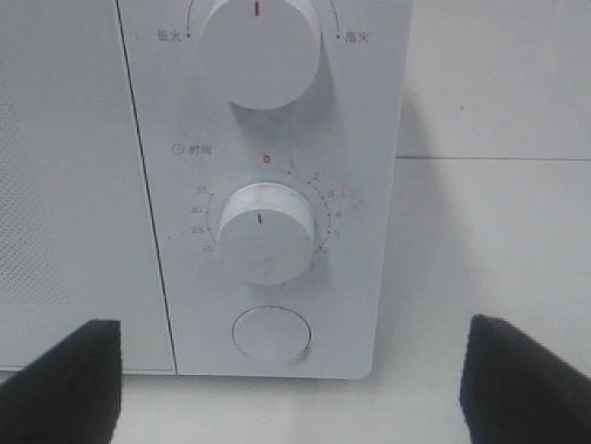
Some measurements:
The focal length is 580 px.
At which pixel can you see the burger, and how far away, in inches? no burger in this image
Give a pixel on the round door button, and its distance along the optical axis in inches. (270, 332), 10.4 inches
How far into the scene is the spot at (266, 223), counting from the camera? 8.4 inches
Camera distance of the timer knob? 8.5 inches
